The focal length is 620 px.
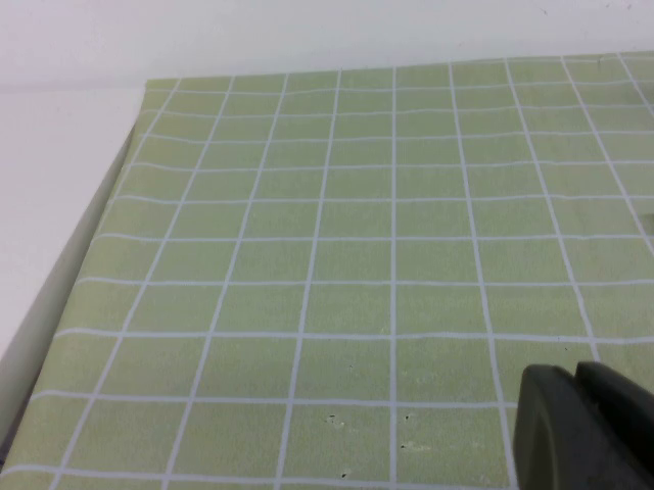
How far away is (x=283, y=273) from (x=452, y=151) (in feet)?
0.53

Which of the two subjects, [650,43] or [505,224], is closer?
[505,224]

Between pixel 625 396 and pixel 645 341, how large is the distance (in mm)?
227

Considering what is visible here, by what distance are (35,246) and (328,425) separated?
0.22 meters

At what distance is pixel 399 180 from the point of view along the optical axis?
407 mm

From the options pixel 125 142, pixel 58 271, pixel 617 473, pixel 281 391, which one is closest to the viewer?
pixel 617 473

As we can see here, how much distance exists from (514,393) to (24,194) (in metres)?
0.33

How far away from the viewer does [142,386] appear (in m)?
0.29

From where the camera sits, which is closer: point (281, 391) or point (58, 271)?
point (281, 391)

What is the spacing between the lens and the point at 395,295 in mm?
327

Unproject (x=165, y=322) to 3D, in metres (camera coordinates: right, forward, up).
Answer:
(-0.082, 0.322, -0.033)

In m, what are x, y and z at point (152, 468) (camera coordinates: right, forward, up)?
(-0.071, 0.260, -0.087)

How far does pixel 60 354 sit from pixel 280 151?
206mm

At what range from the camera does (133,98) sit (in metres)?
0.51

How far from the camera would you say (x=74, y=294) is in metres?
0.34

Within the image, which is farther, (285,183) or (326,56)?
(326,56)

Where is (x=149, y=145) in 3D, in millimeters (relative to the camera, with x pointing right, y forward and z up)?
(-126, 453, 83)

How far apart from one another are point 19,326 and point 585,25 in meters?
0.48

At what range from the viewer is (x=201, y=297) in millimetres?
334

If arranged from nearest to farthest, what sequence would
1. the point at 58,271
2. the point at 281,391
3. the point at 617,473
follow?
the point at 617,473 → the point at 281,391 → the point at 58,271

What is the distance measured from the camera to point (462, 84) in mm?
502

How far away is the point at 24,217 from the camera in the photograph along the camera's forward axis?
1.300ft

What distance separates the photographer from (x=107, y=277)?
13.75 inches
